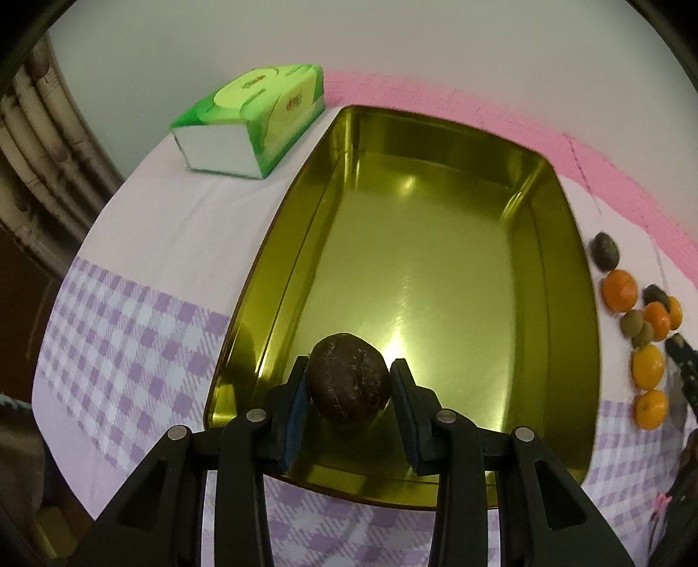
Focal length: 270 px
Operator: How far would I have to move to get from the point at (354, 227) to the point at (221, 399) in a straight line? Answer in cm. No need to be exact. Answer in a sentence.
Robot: The segment joining the point at (354, 227) and the point at (221, 399) has a length of 13 cm.
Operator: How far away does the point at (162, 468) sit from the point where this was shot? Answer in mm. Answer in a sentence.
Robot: The point at (162, 468) is at a depth of 51 mm.
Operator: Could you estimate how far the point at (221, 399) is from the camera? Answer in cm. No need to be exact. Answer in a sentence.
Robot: The z-distance from the camera to the point at (221, 399) is 9 cm.
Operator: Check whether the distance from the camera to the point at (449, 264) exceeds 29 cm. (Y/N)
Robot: N
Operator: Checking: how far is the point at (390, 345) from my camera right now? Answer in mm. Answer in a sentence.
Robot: The point at (390, 345) is at a depth of 144 mm.
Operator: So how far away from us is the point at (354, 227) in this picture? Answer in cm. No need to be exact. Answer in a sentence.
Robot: Seen from the camera, the point at (354, 227) lies at a depth of 18 cm.
